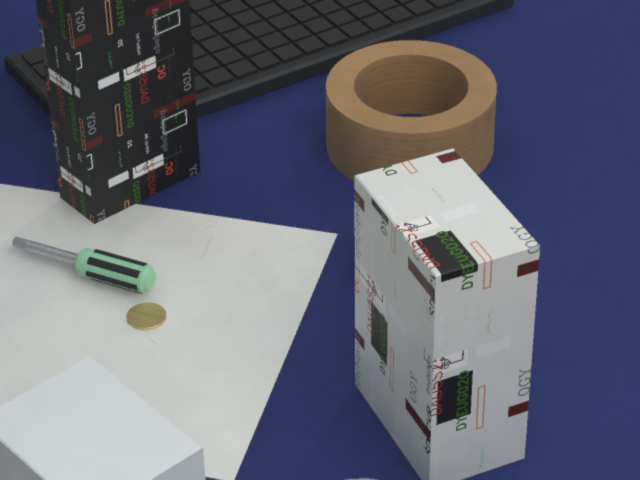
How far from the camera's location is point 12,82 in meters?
1.329

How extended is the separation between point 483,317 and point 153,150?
1.091ft

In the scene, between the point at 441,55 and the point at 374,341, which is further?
the point at 441,55

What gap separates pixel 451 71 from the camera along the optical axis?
4.113ft

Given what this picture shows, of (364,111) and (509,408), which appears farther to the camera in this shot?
(364,111)

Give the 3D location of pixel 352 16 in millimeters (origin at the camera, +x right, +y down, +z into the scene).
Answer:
(24, -163, 1361)

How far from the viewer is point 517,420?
99.8 cm

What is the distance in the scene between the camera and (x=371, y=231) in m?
0.977

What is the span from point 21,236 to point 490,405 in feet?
1.170

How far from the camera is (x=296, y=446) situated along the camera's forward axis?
3.379 ft

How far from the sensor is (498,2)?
1.390m

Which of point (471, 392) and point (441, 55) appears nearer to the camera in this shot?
point (471, 392)

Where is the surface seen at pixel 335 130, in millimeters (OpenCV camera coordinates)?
(10, -72, 1222)

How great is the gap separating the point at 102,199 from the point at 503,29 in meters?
0.358

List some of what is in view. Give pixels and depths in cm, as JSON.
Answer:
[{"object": "box", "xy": [443, 315], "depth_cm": 92.8}]

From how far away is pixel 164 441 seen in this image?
929 mm

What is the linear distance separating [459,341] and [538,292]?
0.657 feet

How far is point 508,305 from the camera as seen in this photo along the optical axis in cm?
94.4
